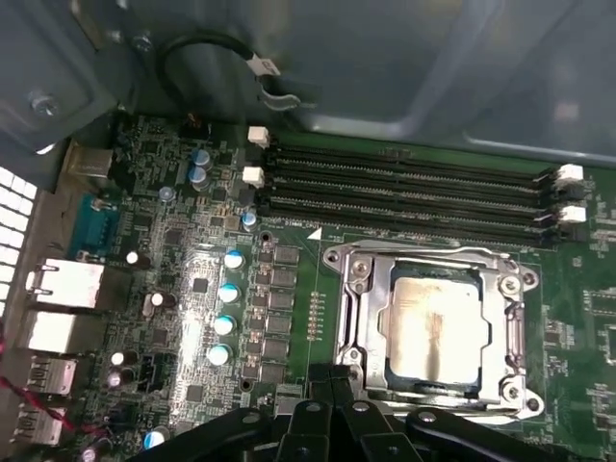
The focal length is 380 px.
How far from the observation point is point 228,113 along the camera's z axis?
18.6 centimetres

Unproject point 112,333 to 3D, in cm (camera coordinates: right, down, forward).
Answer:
(-8.4, 4.3, 16.5)

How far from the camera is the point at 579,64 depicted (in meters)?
0.13

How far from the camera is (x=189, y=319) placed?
0.17 metres

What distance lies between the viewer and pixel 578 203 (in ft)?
0.62

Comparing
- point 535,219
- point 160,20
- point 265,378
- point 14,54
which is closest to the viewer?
point 14,54

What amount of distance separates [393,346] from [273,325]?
52 mm

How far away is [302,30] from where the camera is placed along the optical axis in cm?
13.4

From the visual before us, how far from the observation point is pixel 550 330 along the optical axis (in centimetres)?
17.5

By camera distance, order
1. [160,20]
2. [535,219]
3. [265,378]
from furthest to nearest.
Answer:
[535,219]
[265,378]
[160,20]

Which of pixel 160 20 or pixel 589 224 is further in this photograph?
pixel 589 224

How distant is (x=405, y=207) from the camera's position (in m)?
0.18

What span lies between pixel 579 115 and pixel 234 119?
0.510 feet

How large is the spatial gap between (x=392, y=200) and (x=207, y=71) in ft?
0.33

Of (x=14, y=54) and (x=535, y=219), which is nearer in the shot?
(x=14, y=54)

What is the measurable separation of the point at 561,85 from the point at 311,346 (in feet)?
0.47

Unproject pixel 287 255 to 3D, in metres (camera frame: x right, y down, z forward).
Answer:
(-0.008, 0.009, 0.170)

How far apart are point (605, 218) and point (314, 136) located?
0.499ft

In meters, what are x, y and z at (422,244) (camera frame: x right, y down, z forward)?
(0.055, 0.005, 0.181)

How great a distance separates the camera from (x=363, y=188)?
0.608 ft

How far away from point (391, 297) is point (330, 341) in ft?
0.11

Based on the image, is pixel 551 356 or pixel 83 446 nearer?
pixel 83 446

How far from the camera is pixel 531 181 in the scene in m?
0.19
